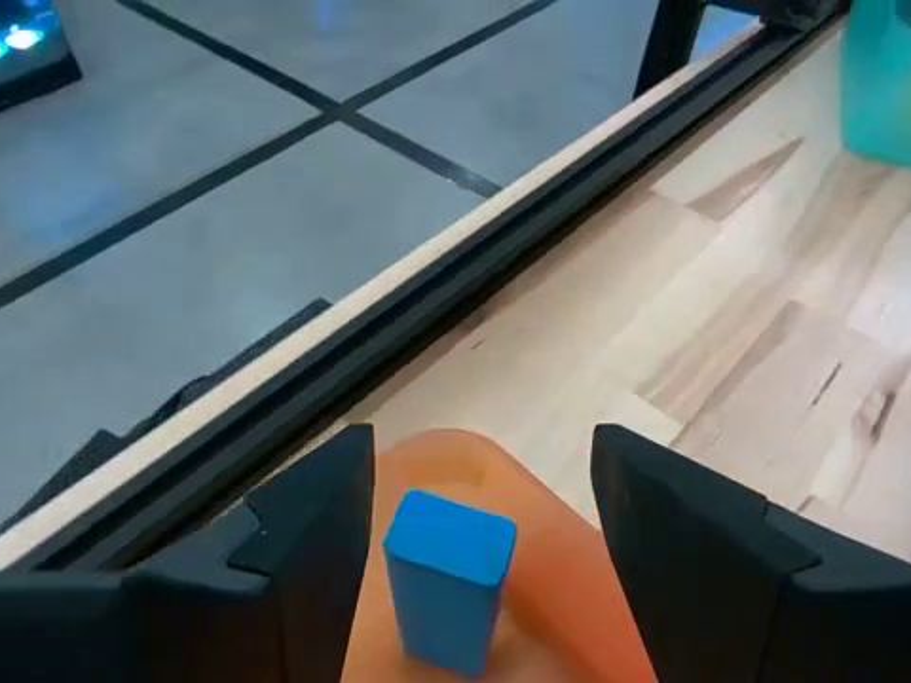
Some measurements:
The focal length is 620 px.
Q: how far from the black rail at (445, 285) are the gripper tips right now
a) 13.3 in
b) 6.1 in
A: b) 6.1 in
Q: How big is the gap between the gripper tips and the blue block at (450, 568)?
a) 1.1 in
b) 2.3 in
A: a) 1.1 in
